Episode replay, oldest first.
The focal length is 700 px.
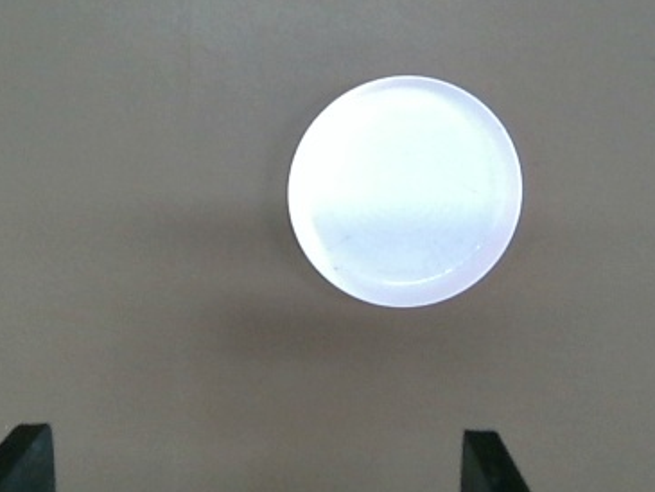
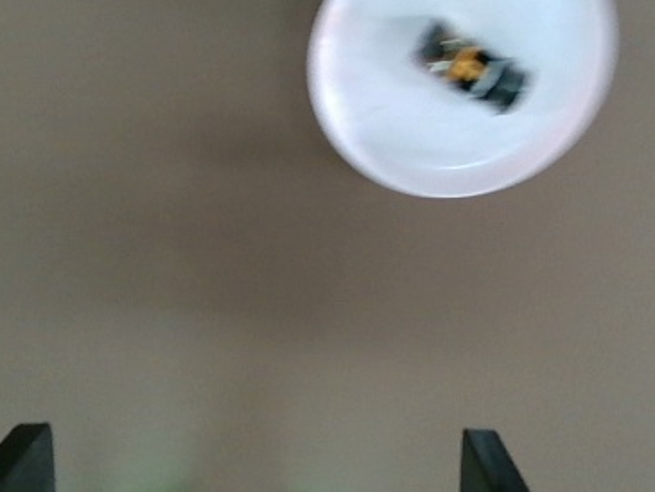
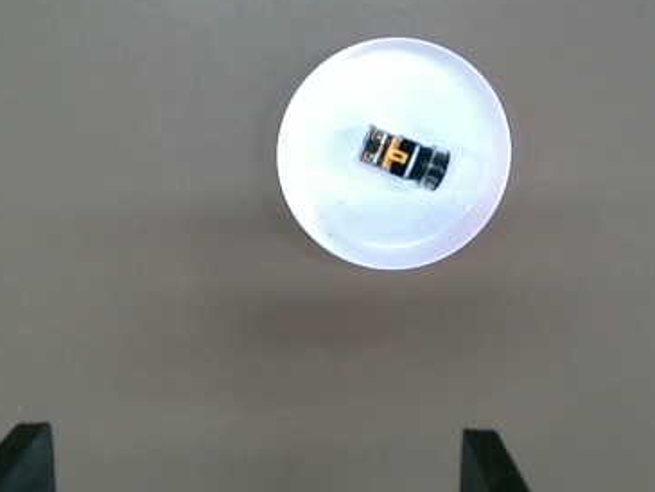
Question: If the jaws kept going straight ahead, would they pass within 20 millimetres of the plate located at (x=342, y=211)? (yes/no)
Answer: No

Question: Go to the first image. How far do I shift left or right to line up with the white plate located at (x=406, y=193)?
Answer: 93 millimetres to the right

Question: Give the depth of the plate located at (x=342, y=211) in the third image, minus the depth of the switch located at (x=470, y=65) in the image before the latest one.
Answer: 159 millimetres

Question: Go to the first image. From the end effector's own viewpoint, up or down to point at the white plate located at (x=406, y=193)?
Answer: Up

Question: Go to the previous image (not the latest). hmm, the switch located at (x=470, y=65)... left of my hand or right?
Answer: Right

